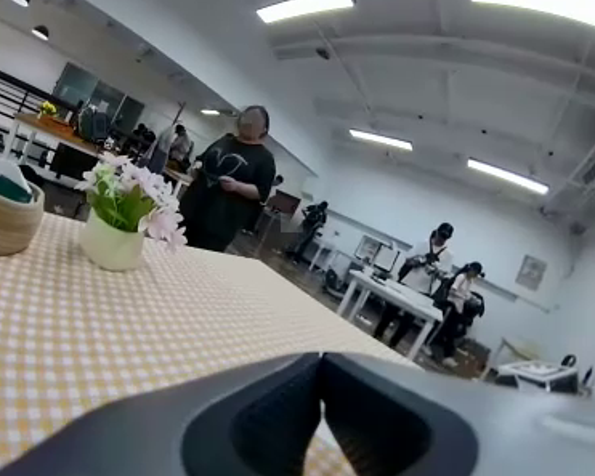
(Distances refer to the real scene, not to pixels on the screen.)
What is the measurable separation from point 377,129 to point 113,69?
238.03 inches

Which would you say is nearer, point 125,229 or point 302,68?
point 125,229

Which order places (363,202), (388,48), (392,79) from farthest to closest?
(363,202) → (392,79) → (388,48)

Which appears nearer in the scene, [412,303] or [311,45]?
[412,303]

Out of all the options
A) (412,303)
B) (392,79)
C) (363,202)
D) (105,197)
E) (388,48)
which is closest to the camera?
(105,197)

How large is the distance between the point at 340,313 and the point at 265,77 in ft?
12.84

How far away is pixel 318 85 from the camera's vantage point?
404.6cm

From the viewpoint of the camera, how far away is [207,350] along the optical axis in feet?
1.09

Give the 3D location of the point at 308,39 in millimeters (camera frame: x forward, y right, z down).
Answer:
(2978, 124, -2967)

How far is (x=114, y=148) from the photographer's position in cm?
185.3

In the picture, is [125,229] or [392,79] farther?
[392,79]

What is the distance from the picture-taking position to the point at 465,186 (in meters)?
4.01

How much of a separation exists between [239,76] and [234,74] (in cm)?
9.3

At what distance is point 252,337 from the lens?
1.409ft

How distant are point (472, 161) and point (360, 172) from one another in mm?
2570

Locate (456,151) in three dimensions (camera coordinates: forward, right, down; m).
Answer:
(3.695, 2.852, -1.570)

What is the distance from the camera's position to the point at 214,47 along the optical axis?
9.462ft

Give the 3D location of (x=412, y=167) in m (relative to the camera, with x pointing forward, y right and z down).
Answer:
(4.572, 2.388, -1.472)

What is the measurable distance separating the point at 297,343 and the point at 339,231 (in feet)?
15.75

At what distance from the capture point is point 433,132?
3.59 metres

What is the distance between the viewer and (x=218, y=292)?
0.54m

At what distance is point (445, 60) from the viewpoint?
2034 mm

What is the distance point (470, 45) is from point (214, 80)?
3421 millimetres
